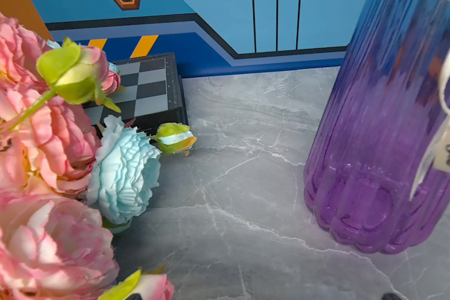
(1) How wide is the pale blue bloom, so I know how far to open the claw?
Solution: around 0.048 m
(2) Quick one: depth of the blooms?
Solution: around 0.105 m
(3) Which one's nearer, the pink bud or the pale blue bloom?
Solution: the pink bud
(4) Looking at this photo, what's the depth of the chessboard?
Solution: around 0.306 m
